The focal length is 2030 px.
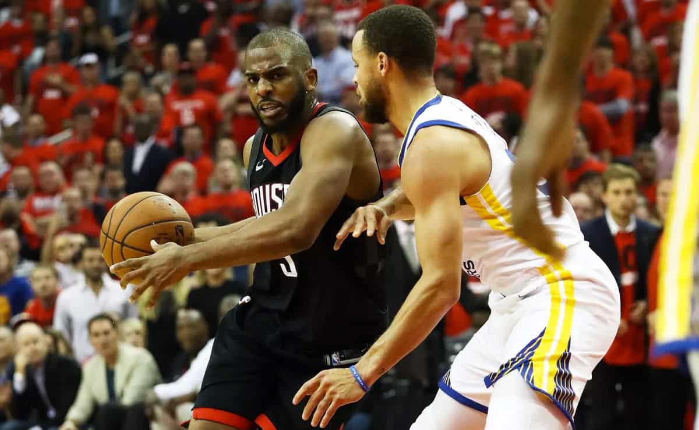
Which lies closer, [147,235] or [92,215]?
[147,235]

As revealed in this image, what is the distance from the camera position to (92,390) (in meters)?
15.2

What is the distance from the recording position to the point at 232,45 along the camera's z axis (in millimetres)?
27000

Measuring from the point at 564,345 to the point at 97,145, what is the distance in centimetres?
1853

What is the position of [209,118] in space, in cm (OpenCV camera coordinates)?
(-164, -113, 2373)

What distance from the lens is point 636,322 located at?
42.6 ft

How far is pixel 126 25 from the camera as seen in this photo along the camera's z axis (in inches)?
1257

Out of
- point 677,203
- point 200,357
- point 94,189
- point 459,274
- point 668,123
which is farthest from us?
point 94,189

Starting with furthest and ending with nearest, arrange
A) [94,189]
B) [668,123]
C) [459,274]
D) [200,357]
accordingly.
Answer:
[94,189]
[668,123]
[200,357]
[459,274]

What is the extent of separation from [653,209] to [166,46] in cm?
1219

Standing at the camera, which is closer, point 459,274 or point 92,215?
point 459,274

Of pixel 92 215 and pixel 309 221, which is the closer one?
pixel 309 221

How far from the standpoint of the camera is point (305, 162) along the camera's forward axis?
7.89m

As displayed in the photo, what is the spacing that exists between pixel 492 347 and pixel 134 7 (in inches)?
997

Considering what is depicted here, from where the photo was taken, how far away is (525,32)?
22.2 meters

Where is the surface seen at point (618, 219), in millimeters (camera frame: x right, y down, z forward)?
(1768, 31, 13344)

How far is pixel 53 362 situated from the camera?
15617 millimetres

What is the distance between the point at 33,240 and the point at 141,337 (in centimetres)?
618

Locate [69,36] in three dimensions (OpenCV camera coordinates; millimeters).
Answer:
(-4259, -2721, 30875)

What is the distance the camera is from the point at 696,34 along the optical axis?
397cm

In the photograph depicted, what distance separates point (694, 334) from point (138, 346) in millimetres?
11947

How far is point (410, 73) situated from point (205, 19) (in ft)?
70.0

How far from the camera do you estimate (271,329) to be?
26.9 ft
